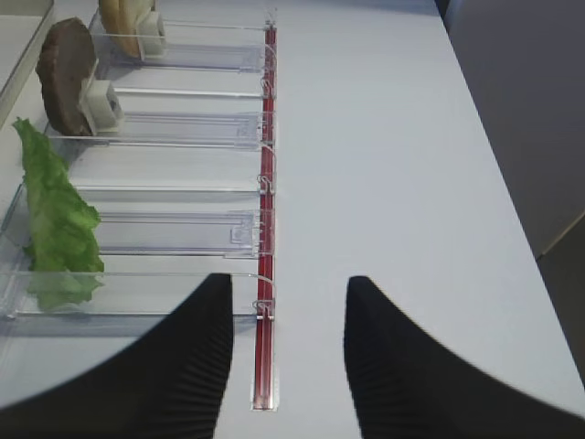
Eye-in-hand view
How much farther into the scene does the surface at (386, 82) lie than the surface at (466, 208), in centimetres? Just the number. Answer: 9.1
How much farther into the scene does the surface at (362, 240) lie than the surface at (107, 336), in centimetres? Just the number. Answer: 5.4
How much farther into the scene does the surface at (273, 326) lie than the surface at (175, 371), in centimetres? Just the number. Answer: 22.5
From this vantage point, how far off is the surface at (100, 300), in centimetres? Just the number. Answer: 30.0
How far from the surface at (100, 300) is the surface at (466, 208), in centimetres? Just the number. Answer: 28.4
